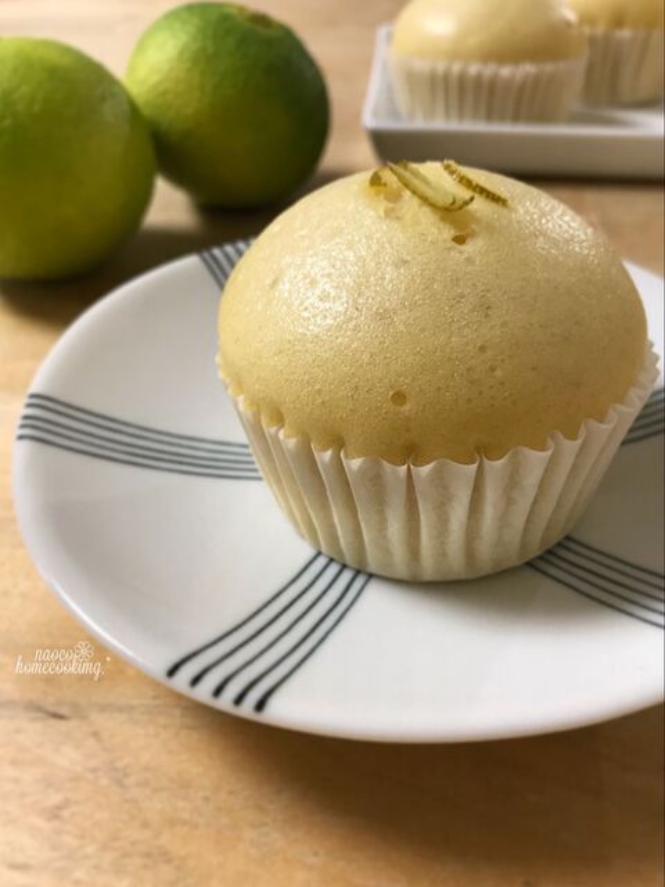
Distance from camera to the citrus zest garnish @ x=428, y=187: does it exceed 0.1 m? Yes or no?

yes

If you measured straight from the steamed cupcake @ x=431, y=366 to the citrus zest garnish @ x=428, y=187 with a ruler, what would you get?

0.033 m

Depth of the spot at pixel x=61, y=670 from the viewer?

0.245 m

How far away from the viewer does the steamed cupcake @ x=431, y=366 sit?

0.226 m

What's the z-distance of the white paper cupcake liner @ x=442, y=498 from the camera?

0.235 m

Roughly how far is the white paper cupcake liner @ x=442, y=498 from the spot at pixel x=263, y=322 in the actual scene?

0.041 m

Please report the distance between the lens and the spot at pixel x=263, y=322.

0.240 m

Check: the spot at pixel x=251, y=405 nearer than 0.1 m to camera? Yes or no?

no

